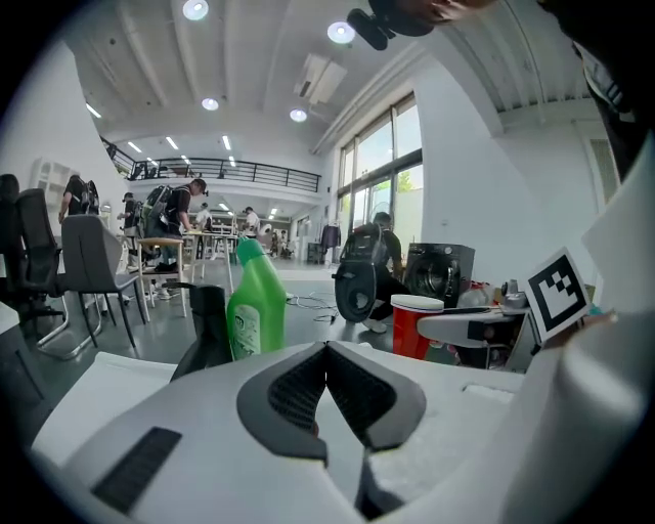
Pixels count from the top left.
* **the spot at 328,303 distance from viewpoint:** 6 feet
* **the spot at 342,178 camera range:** 16 feet
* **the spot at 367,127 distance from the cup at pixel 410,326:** 18 feet
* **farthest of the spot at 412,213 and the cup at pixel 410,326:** the spot at 412,213
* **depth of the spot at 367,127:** 12 feet
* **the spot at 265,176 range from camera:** 16 feet
